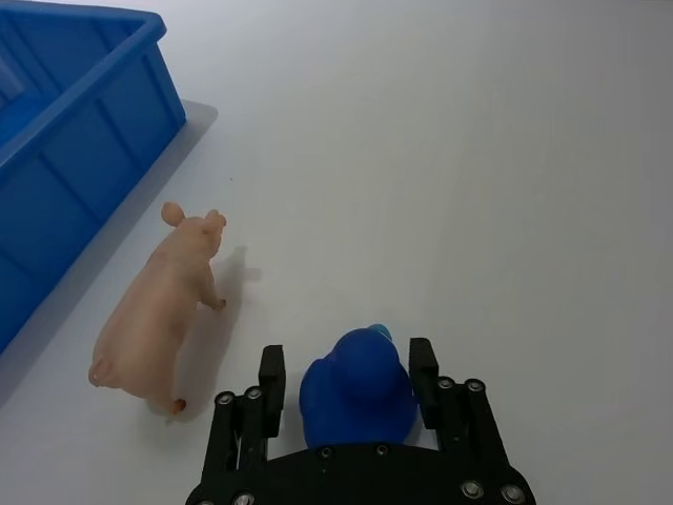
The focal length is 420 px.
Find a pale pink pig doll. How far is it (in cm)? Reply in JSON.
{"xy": [158, 310], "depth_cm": 16.2}
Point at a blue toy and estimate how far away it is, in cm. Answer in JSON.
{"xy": [354, 389], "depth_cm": 15.2}
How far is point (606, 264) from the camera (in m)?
0.212
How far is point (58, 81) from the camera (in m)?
0.321
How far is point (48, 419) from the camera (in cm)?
18.6
